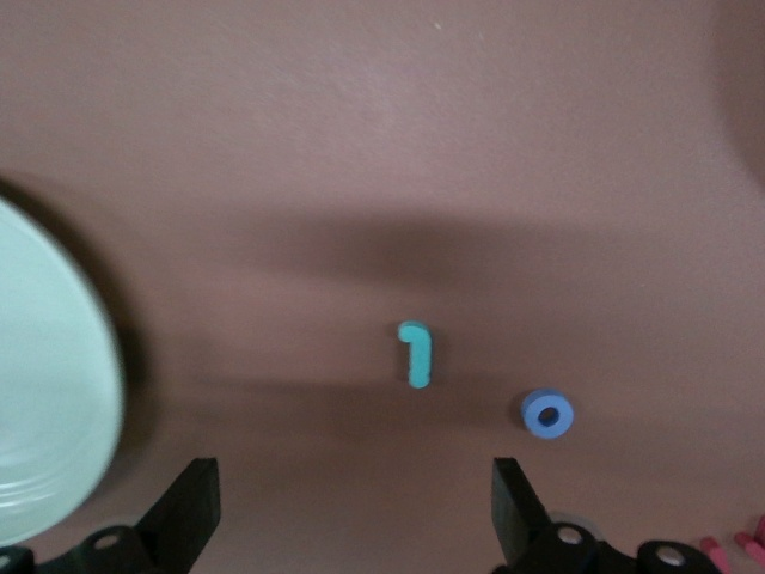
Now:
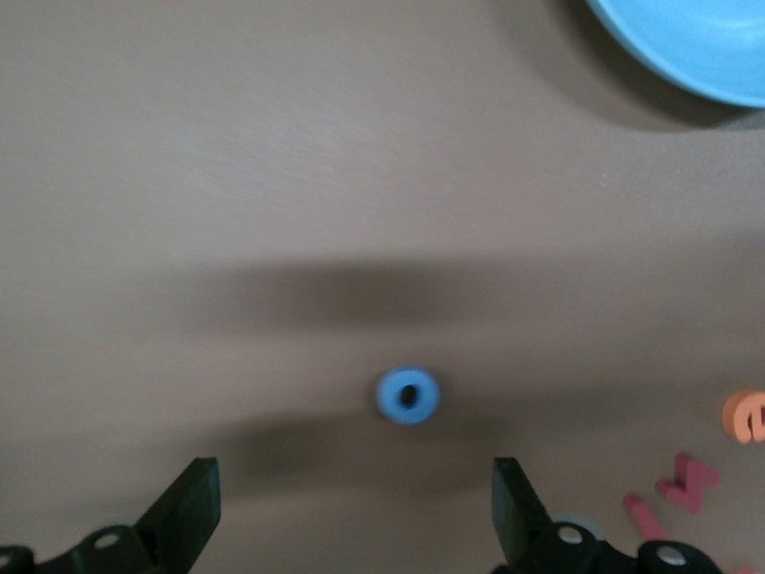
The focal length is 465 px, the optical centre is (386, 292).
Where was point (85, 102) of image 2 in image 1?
[345, 119]
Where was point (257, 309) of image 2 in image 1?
[441, 318]
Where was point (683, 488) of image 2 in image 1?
[762, 546]
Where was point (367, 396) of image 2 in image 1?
[512, 407]
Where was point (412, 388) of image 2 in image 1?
[553, 409]
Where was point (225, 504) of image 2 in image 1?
[373, 465]
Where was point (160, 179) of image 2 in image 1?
[390, 195]
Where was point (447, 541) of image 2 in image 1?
hidden
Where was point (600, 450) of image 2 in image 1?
[697, 495]
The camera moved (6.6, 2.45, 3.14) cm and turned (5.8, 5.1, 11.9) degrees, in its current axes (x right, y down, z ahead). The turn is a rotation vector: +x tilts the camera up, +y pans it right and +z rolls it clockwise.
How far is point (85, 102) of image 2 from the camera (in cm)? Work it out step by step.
Match in image 1: (345, 119)
Lens distortion: small
Corrected for the turn = (345, 119) rotated by (-5.8, -5.1, -11.9) degrees = (275, 184)
Shift in x = 275 − 85 = 190 px
Pixels from centre = 275 − 386 = -111 px
Depth = (focal length × move right − pixels from centre × move ahead) / shift = (465 × 6.6 − (-111) × 3.14) / 190 = (3069 − (-348.54)) / 190 = 3417.54 / 190 = 18.0 cm
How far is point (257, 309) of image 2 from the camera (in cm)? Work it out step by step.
Match in image 1: (441, 318)
Lens distortion: small
Corrected for the turn = (441, 318) rotated by (-5.8, -5.1, -11.9) degrees = (409, 357)
Shift in x = 409 − 257 = 152 px
Pixels from centre = 409 − 386 = 23 px
Depth = (focal length × move right − pixels from centre × move ahead) / shift = (465 × 6.6 − 23 × 3.14) / 152 = (3069 − 72.22) / 152 = 2996.78 / 152 = 19.7 cm
